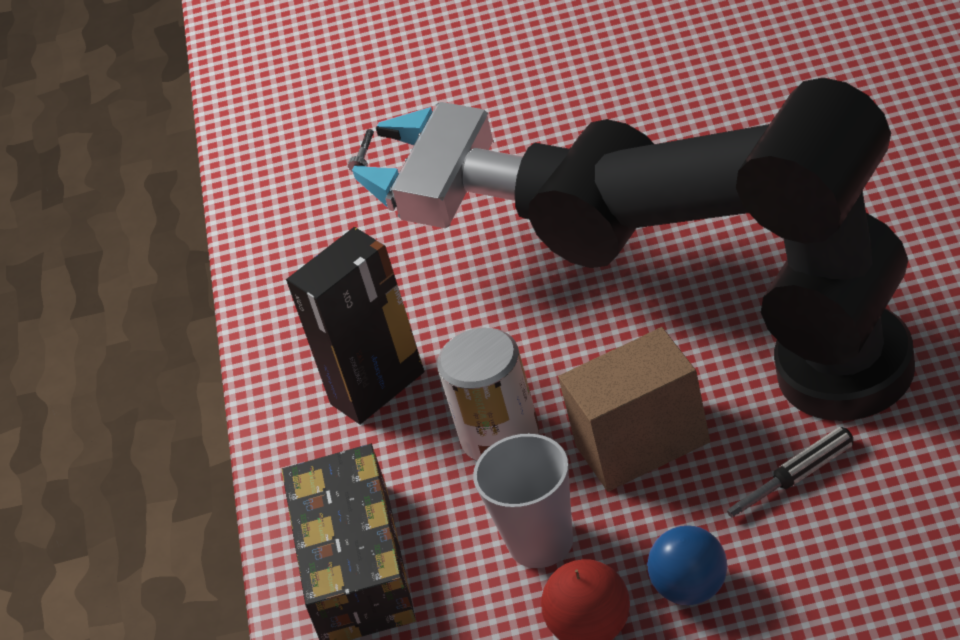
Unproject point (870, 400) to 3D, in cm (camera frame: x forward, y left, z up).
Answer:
(208.0, -34.5, -7.1)

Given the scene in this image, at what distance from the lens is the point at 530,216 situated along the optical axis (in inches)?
85.99

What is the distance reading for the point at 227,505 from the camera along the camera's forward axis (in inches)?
134.56

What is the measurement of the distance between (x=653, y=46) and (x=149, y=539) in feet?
4.117

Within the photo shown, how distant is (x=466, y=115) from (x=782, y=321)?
1.300 feet

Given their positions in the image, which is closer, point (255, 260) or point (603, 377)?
point (603, 377)

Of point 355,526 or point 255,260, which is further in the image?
point 255,260

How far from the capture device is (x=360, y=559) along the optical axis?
2.018m

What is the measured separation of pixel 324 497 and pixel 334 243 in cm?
23.7

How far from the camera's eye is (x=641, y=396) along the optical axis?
2039mm

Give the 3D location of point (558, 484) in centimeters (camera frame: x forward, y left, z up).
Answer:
(198.3, -6.6, -13.9)

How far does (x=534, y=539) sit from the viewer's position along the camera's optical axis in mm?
2015

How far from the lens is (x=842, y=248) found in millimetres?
1987

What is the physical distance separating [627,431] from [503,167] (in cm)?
30.2

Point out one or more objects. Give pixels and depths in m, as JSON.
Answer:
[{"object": "box", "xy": [347, 545], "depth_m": 2.032}]

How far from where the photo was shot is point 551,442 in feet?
6.623

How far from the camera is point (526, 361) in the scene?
87.88 inches

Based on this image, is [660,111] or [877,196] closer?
[877,196]
